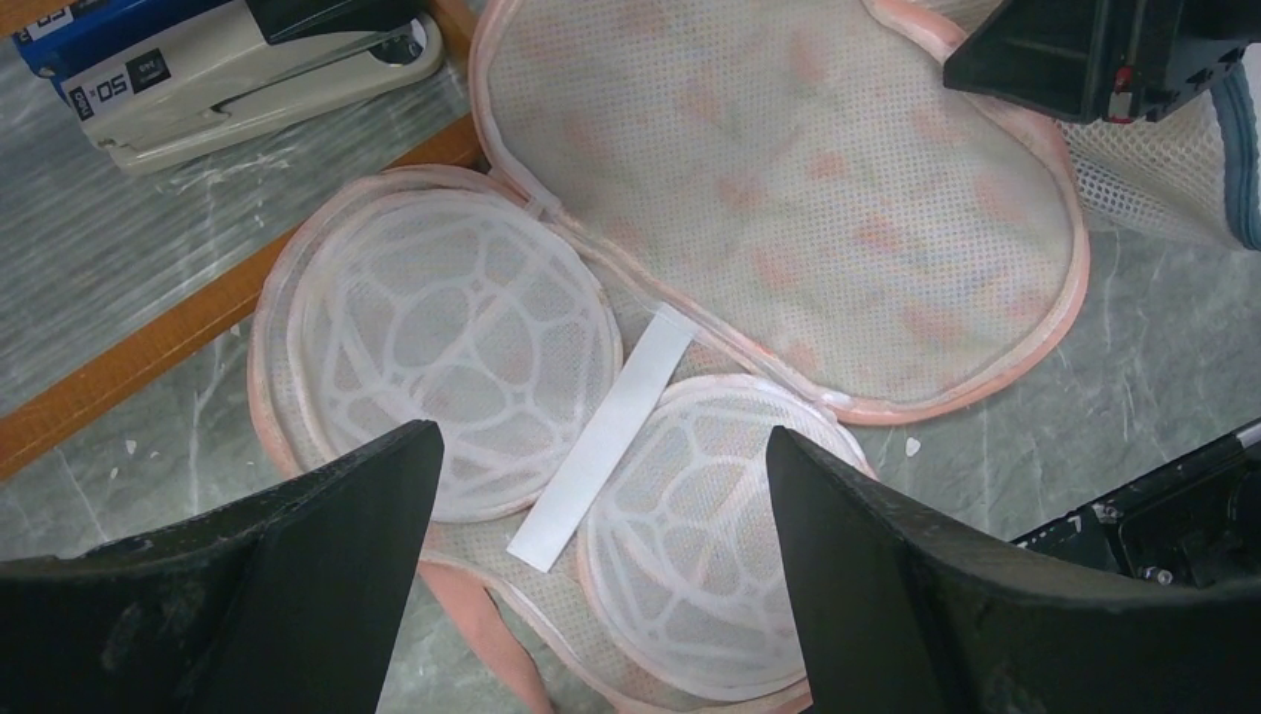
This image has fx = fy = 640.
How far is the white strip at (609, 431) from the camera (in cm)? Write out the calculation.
Physical size ≈ 14.2 cm
Opposite edges: (526, 562), (683, 316)
Size in the image = √((683 − 526)² + (562 − 316)²) = 292 px
Distance = focal length × physical size / size in the image = 640 × 14.2 / 292 = 31.1 cm
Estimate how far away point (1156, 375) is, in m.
0.396
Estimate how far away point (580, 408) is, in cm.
31.2
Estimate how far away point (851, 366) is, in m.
0.351
